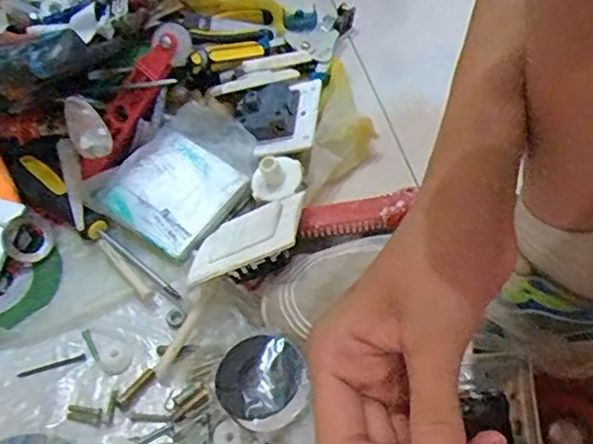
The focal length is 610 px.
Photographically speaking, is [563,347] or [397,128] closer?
[563,347]

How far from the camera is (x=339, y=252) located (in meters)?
0.439

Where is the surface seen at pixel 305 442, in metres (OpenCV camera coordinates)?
(0.005, 0.136, 0.375)

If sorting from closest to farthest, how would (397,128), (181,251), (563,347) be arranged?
1. (563,347)
2. (181,251)
3. (397,128)

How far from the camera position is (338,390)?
0.757 ft

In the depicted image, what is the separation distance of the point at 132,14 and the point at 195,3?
14.6 cm

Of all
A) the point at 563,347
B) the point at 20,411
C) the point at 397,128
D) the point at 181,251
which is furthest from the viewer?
the point at 397,128

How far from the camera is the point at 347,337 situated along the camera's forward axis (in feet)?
0.772

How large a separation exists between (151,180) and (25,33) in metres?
0.159

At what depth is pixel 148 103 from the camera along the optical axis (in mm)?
496

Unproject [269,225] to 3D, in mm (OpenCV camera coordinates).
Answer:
(-19, 2, 437)

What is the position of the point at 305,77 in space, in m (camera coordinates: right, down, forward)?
(0.009, -0.133, 0.561)

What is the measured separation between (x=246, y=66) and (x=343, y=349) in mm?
365

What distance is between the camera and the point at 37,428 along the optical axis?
41.1cm

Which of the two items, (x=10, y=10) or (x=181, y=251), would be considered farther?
(x=10, y=10)

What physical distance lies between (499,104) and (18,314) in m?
0.376

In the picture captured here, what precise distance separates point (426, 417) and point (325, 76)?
0.423 m

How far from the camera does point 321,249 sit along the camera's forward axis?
1.505 feet

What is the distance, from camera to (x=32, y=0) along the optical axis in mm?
550

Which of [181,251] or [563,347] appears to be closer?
[563,347]

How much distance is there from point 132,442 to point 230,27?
40.1cm

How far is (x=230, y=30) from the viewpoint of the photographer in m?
0.607

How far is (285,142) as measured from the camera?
1.665 ft
